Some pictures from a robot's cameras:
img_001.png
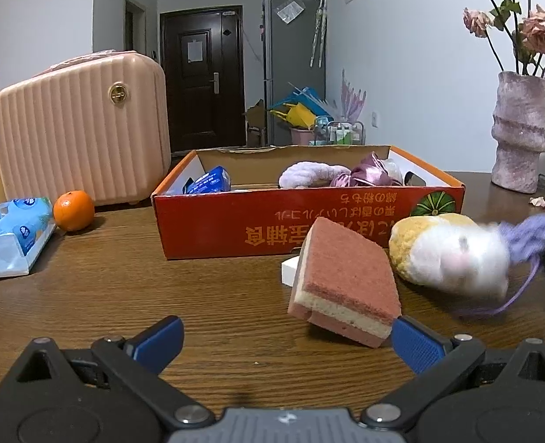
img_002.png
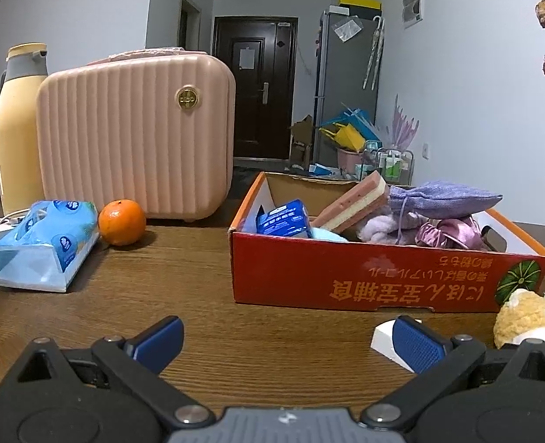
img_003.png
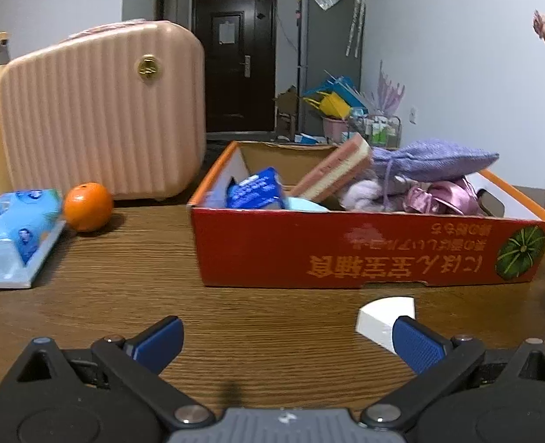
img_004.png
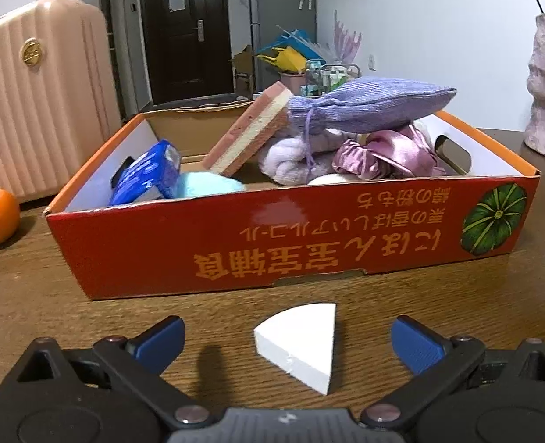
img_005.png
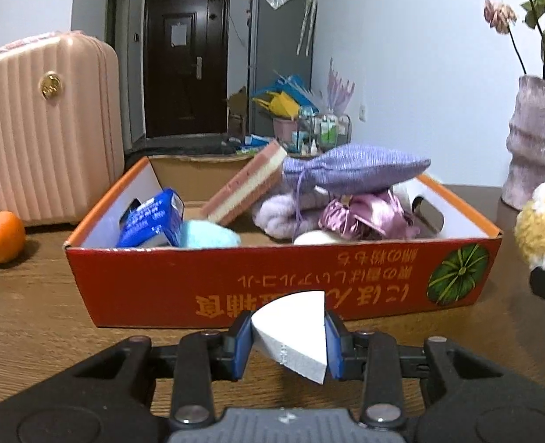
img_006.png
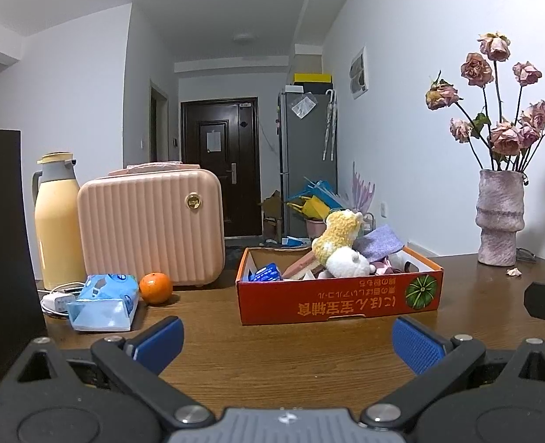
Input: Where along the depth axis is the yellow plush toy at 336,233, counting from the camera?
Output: 53.9 cm
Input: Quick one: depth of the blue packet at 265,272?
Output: 54.8 cm
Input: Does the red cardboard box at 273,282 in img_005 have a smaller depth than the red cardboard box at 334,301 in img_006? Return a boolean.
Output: True
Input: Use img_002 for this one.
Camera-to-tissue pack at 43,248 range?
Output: 26.3 cm
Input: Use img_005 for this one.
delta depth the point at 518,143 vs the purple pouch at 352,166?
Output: 16.9 cm
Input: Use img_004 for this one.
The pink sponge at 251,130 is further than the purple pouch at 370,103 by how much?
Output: 6.6 cm
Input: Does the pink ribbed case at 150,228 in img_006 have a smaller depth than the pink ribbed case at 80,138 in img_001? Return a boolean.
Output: False
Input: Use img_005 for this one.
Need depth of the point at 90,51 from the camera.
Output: 29.3 cm
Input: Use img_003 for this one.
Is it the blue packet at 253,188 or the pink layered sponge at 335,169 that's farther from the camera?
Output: The pink layered sponge
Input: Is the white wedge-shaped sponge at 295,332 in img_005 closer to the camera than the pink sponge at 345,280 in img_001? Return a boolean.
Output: True
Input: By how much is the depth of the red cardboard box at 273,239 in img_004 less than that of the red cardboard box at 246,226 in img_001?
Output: 13.7 cm
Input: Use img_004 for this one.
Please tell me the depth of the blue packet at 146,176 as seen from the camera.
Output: 21.5 cm
